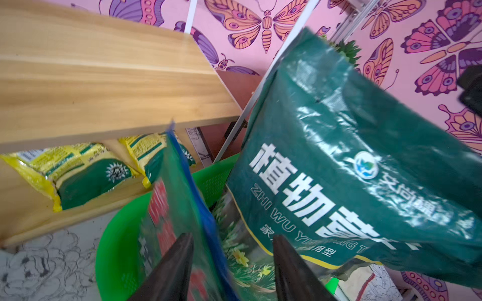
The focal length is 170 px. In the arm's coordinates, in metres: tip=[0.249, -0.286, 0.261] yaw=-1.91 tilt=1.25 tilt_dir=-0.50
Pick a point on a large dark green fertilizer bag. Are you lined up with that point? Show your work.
Large dark green fertilizer bag: pixel (349, 177)
Going straight down, the gripper lands at: (207, 260)
Error right in the picture ≈ 0.071 m
Error up in the picture ≈ 0.038 m
Picture right, in the arm's axes = (cos(yaw), sin(yaw)) = (cos(-1.91), sin(-1.91)) = (-0.333, -0.943)
Picture up, in the arm's axes = (-sin(yaw), cos(yaw)) = (0.943, -0.333)
Move = error right * picture right + error up * picture up = 0.071 * (-0.333, -0.943) + 0.038 * (0.943, -0.333) = (0.012, -0.080) m
New position = tip + move = (0.249, -0.286) + (0.012, -0.080) = (0.261, -0.366) m
Length of the move = sqrt(0.012^2 + (-0.080)^2) = 0.081 m
Lined up (within 0.02 m)? 0.081 >= 0.02, so no
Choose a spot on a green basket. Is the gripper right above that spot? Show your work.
Green basket: pixel (118, 259)
Going straight down, the gripper lands at: (207, 260)
Error right in the picture ≈ -0.066 m
Error up in the picture ≈ 0.016 m
Picture right, in the arm's axes = (cos(yaw), sin(yaw)) = (cos(-1.91), sin(-1.91)) = (-0.333, -0.943)
Picture up, in the arm's axes = (-sin(yaw), cos(yaw)) = (0.943, -0.333)
Move = error right * picture right + error up * picture up = -0.066 * (-0.333, -0.943) + 0.016 * (0.943, -0.333) = (0.037, 0.057) m
New position = tip + move = (0.249, -0.286) + (0.037, 0.057) = (0.286, -0.229) m
Length of the move = sqrt(0.037^2 + 0.057^2) = 0.068 m
Lined up (within 0.02 m)? 0.068 >= 0.02, so no
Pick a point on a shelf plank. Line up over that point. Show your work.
Shelf plank: pixel (99, 77)
Going straight down, the gripper lands at: (207, 260)
Error right in the picture ≈ -0.133 m
Error up in the picture ≈ 0.140 m
Picture right, in the arm's axes = (cos(yaw), sin(yaw)) = (cos(-1.91), sin(-1.91)) = (-0.333, -0.943)
Picture up, in the arm's axes = (-sin(yaw), cos(yaw)) = (0.943, -0.333)
Move = error right * picture right + error up * picture up = -0.133 * (-0.333, -0.943) + 0.140 * (0.943, -0.333) = (0.176, 0.079) m
New position = tip + move = (0.249, -0.286) + (0.176, 0.079) = (0.425, -0.207) m
Length of the move = sqrt(0.176^2 + 0.079^2) = 0.193 m
Lined up before moving (within 0.02 m)? 0.193 >= 0.02, so no
